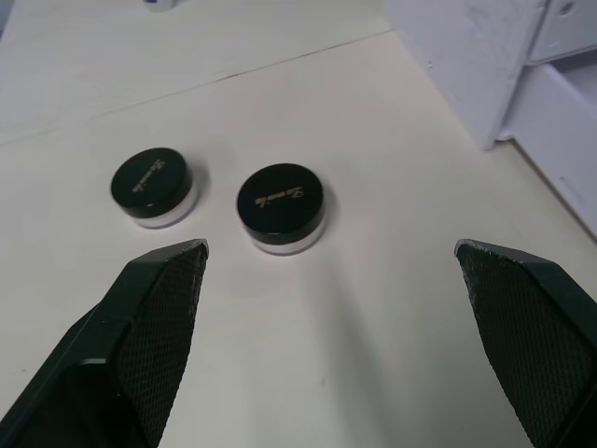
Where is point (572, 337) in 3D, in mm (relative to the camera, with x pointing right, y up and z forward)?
(45, -19, 59)

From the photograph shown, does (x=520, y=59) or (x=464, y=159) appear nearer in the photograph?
(x=520, y=59)

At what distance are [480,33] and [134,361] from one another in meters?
0.241

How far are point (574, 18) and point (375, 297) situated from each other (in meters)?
0.166

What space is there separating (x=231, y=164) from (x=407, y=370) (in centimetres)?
18.0

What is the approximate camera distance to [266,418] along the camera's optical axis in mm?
173

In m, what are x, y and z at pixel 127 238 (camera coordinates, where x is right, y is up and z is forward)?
(-0.113, -0.012, 0.247)

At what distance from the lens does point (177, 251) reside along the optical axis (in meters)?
0.084

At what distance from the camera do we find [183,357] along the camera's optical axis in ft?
0.268

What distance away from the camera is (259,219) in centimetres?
21.1

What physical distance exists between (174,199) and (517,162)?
8.73 inches

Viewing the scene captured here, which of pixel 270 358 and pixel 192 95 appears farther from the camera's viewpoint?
pixel 192 95

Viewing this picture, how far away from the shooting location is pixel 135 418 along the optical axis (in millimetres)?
61

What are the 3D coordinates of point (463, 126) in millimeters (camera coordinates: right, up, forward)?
(119, 66, 259)

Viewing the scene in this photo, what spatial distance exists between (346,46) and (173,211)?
0.720 feet

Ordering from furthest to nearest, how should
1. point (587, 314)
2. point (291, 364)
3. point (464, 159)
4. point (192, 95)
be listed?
1. point (192, 95)
2. point (464, 159)
3. point (291, 364)
4. point (587, 314)

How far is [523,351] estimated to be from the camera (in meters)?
0.072

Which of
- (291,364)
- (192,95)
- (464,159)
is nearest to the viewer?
(291,364)

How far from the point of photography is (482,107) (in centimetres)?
23.0

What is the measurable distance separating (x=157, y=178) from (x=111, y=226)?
51mm

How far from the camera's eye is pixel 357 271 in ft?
0.686

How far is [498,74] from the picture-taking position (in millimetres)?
205
